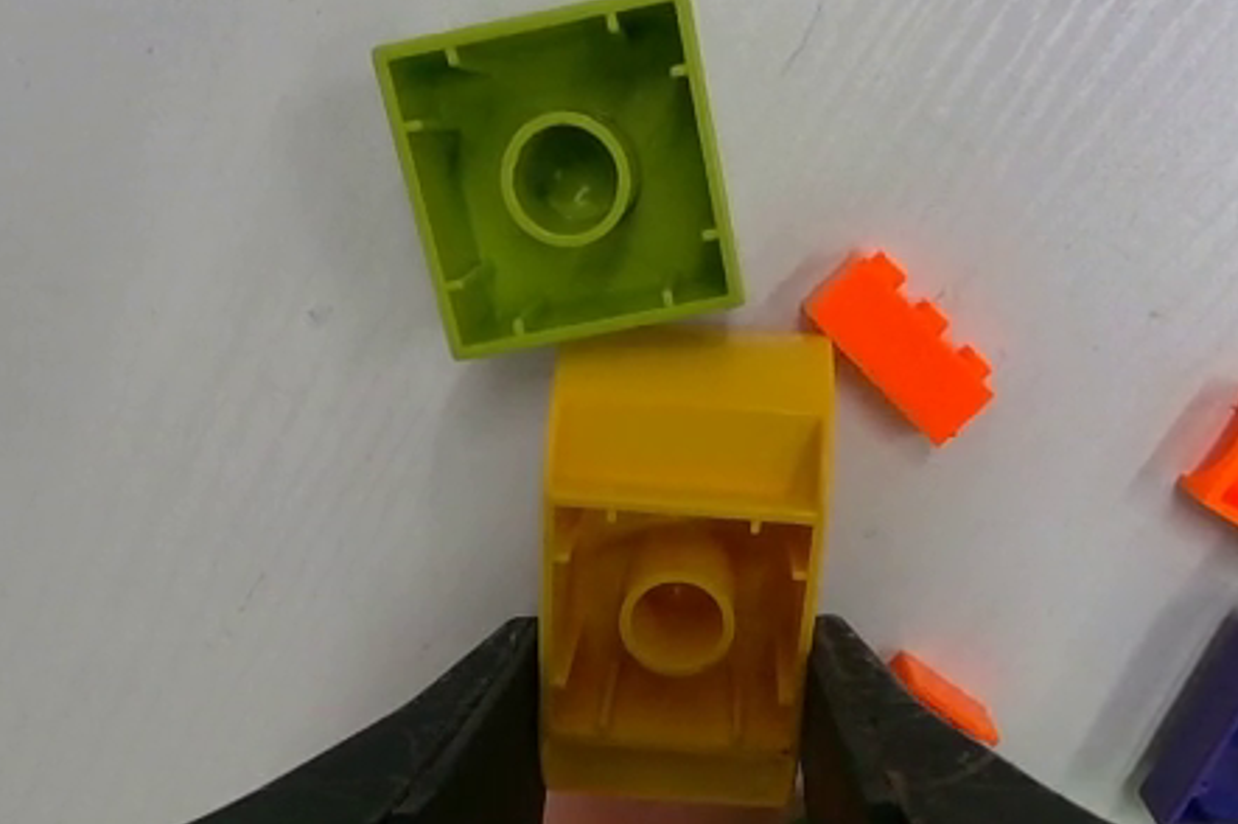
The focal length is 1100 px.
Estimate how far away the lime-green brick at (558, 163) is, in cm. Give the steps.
True size ≈ 3.1 cm
Edge pixels: (529, 19), (592, 332)
Size in the image = √((592 - 529)² + (332 - 19)²) = 319 px
Depth = focal length × true size / size in the image = 1100 × 3.1 / 319 = 10.7 cm
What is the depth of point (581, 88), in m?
0.117
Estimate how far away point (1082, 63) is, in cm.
12.8
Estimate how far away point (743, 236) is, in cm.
13.4
